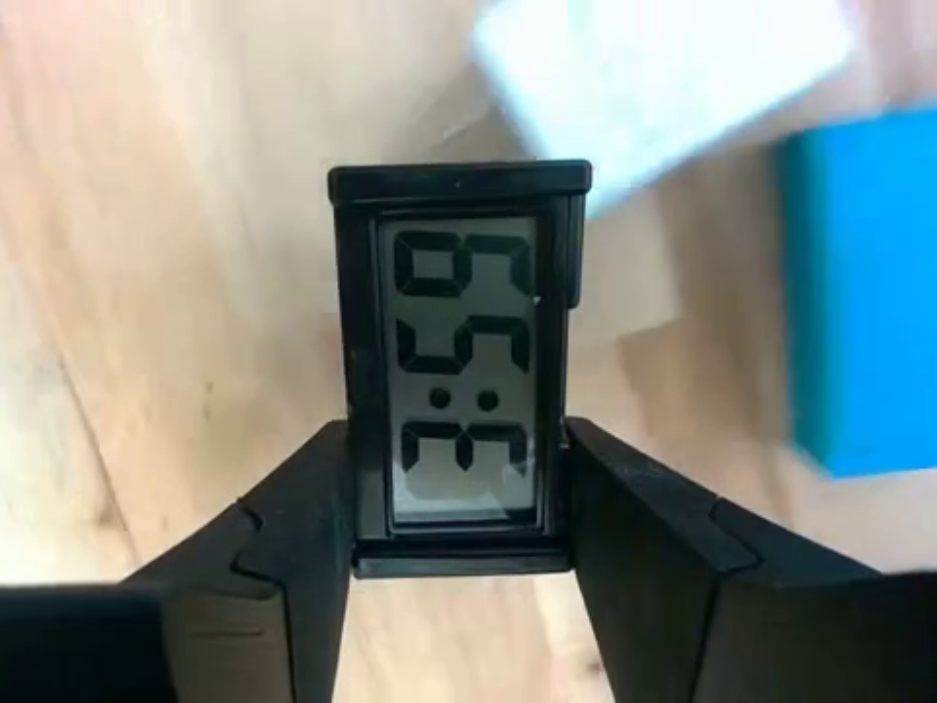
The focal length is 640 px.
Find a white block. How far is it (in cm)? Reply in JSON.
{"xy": [666, 79], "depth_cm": 9.8}
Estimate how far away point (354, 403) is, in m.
0.096
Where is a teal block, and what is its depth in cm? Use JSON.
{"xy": [910, 293], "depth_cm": 10.7}
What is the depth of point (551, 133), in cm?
10.1
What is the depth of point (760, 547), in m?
0.064
